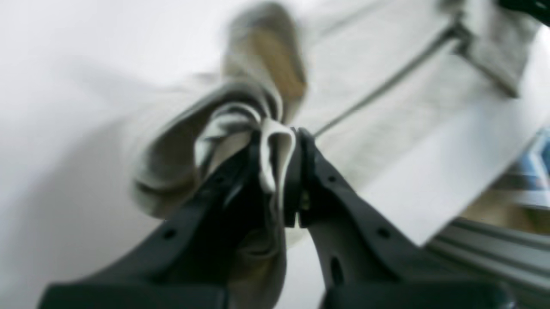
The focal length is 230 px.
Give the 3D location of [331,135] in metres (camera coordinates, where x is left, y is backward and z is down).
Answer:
(-0.047, -0.210, -0.020)

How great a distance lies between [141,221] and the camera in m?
0.191

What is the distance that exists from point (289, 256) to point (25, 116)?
0.244m

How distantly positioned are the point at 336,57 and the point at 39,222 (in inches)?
10.92

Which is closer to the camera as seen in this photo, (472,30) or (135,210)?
(135,210)

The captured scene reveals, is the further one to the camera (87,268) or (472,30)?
(472,30)

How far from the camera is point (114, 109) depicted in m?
0.190

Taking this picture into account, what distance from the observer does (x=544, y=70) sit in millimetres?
286

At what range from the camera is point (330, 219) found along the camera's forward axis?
8.1 cm

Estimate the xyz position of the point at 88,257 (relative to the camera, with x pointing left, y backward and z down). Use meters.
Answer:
(0.151, -0.183, 0.080)

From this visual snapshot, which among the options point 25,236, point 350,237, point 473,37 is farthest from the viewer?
point 473,37

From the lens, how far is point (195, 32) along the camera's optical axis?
205 millimetres

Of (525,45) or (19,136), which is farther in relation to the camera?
(525,45)

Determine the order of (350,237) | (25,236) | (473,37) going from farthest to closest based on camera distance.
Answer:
(473,37)
(25,236)
(350,237)

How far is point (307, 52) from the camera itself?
0.207 m

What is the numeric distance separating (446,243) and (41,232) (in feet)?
1.338

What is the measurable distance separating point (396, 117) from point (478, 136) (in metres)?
0.125

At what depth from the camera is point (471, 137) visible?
265mm

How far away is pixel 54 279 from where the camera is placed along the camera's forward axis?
6.96 inches

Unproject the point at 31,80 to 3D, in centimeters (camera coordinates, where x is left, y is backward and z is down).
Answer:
(19.3, -17.7, -6.0)

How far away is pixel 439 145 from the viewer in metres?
0.254

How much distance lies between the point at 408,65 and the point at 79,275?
1.119 feet

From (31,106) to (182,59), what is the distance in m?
0.120
